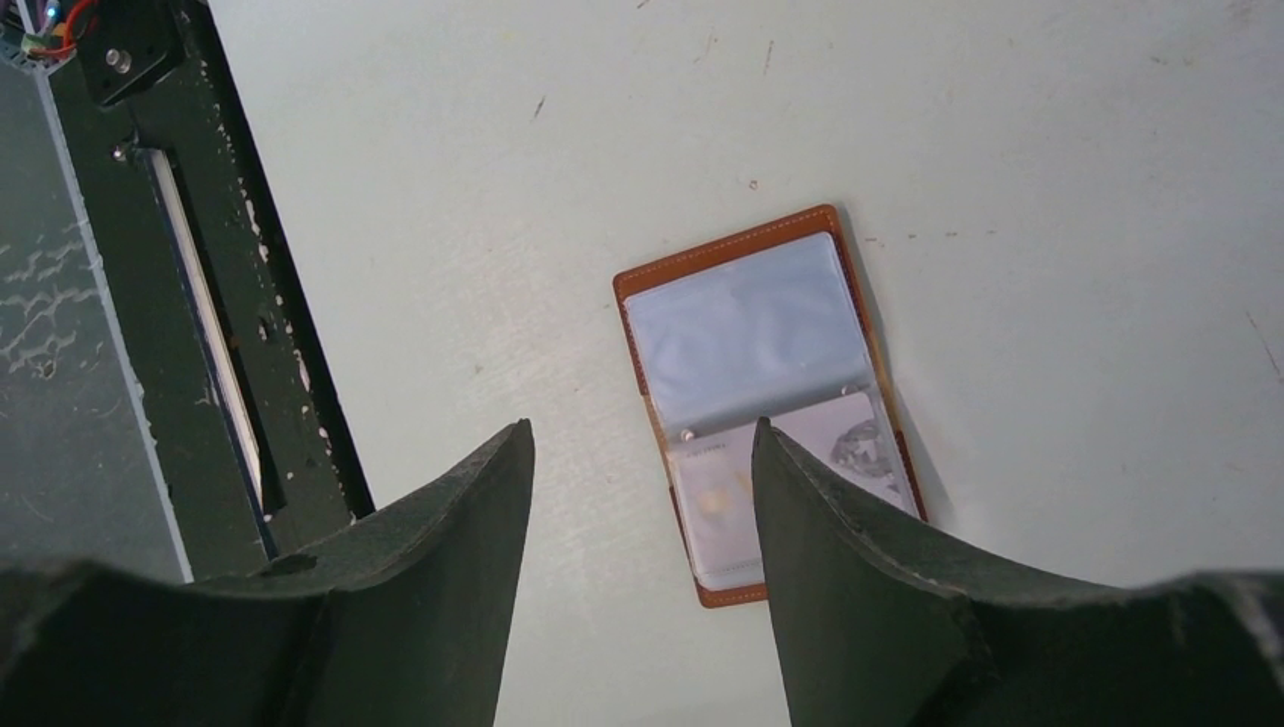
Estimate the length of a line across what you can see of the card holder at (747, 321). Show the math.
True size ≈ 10.2 cm
Opposite edges: (657, 441), (884, 375)
Size in the image = √((884 - 657)² + (441 - 375)²) = 236 px
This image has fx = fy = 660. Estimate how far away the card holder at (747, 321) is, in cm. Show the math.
Distance = focal length · true size / size in the image = 660 · 10.2 / 236 = 28.5 cm
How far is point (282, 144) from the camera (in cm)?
37.1
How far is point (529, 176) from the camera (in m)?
0.33
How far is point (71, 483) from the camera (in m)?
0.41
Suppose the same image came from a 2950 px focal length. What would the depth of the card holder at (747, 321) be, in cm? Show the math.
Distance = focal length · true size / size in the image = 2950 · 10.2 / 236 = 127.5 cm
